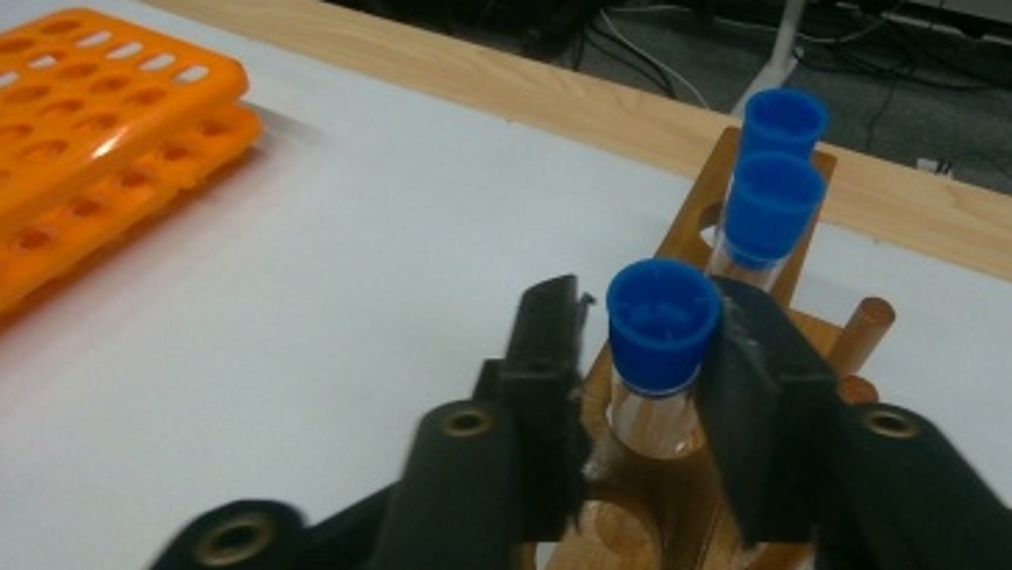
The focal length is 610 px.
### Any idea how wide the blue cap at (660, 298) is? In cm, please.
1.4 cm

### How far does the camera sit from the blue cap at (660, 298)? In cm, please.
8.0 cm

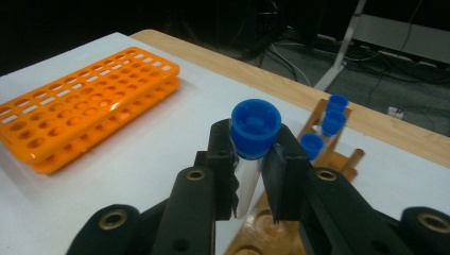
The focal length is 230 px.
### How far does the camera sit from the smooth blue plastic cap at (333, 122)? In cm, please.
18.2 cm

